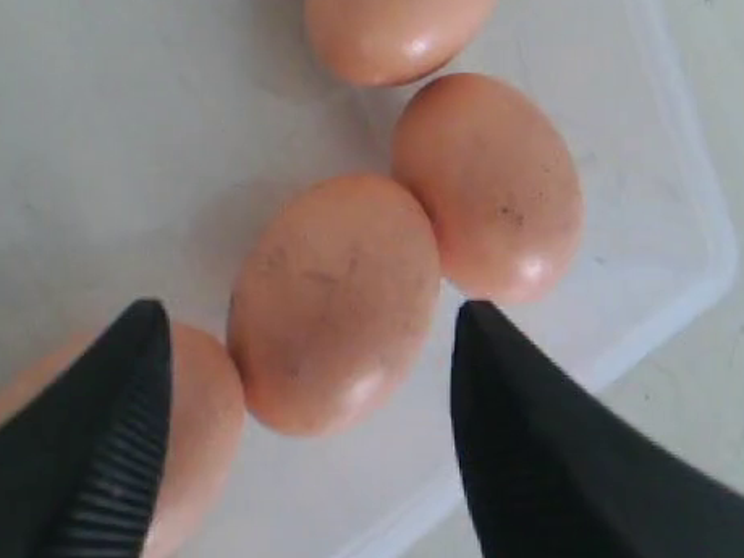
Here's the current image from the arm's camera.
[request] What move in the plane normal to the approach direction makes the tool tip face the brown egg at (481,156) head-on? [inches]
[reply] Shift it 1.4 inches right and 0.4 inches up.
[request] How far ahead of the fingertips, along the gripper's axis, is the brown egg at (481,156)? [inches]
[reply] 2.7 inches more.
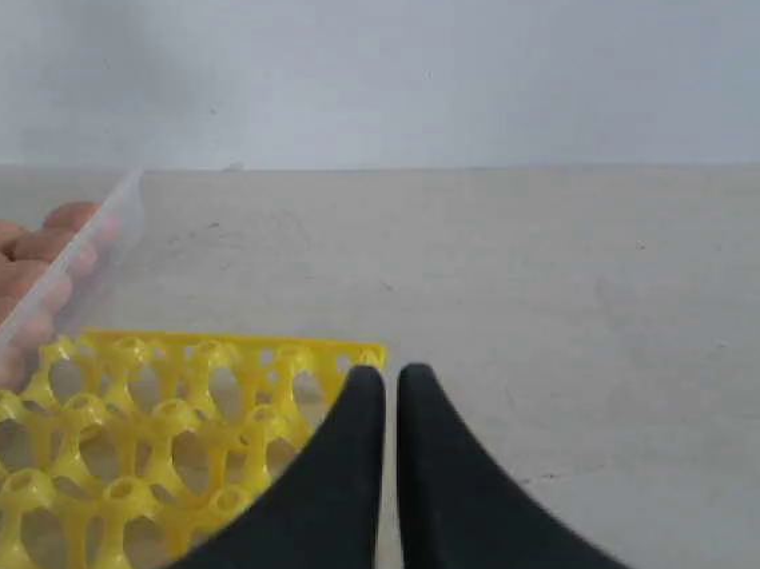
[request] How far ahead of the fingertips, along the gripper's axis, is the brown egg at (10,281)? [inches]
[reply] 12.0 inches more.
